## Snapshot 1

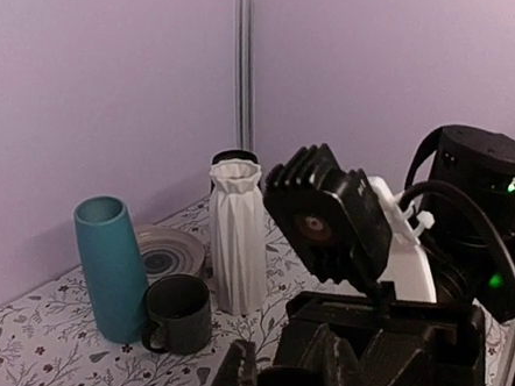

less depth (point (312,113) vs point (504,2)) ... Point (504,2).
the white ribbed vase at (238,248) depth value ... 549mm.
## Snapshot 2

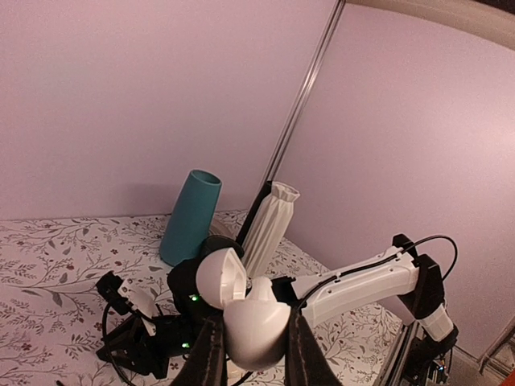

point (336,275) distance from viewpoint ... 352mm.
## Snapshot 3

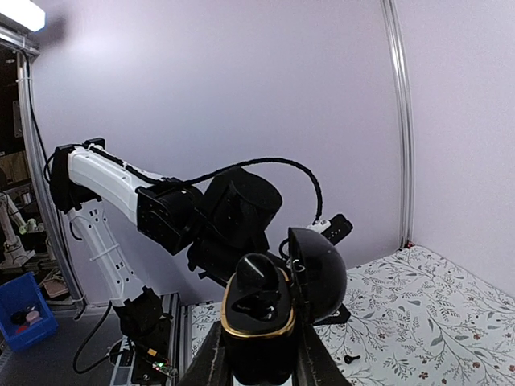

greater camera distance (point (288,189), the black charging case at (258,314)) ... Point (288,189).
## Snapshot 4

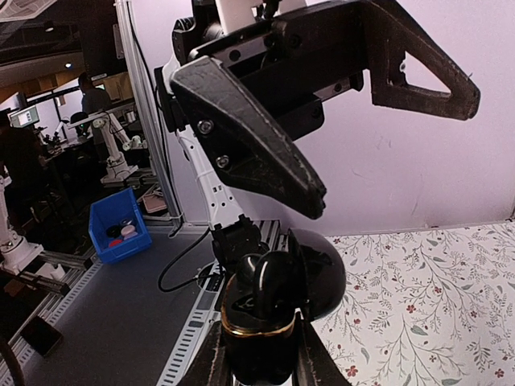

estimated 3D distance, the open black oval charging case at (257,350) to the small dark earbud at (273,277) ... 21mm.
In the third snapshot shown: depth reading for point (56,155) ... 356mm.
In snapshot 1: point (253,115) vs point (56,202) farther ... Point (253,115).
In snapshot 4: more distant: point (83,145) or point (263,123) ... Point (83,145).
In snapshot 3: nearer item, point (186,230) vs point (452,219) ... Point (186,230).
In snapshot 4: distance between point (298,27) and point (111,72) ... 804mm.
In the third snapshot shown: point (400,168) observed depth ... 773mm.
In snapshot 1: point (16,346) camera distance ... 524mm.
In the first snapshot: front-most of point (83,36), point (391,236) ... Point (391,236).
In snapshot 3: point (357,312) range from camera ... 537mm.
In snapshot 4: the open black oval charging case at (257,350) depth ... 65mm.
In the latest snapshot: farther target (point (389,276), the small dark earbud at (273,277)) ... Point (389,276).
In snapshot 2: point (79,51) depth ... 426mm.
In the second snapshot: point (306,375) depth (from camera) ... 58mm.
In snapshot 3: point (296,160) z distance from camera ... 695mm.
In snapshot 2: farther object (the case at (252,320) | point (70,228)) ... Point (70,228).
